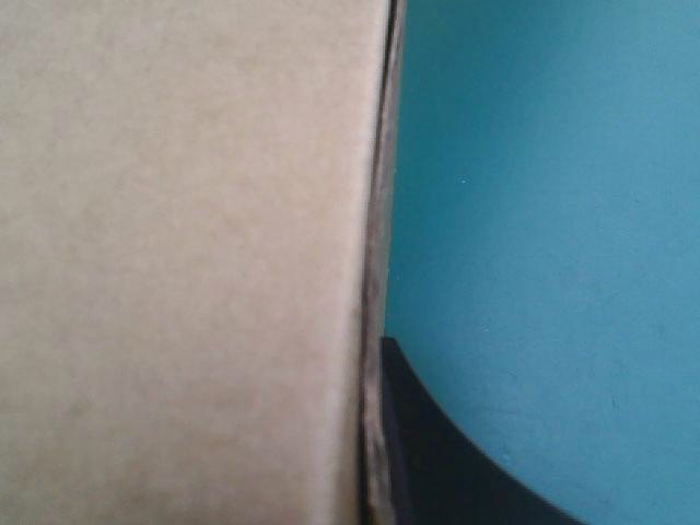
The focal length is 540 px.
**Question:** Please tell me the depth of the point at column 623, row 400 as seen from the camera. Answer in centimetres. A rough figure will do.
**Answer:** ~22 centimeters.

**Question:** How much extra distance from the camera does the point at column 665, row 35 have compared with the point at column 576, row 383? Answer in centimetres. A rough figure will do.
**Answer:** ~6 centimeters.

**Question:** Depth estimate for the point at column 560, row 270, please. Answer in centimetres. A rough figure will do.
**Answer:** ~24 centimeters.

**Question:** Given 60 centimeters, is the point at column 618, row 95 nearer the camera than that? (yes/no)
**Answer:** Yes.

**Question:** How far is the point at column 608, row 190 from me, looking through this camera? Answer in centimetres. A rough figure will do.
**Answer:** ~25 centimeters.

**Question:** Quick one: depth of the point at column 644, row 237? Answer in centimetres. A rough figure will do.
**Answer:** ~24 centimeters.

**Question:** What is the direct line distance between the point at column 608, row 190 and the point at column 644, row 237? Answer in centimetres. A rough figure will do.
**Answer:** ~3 centimeters.

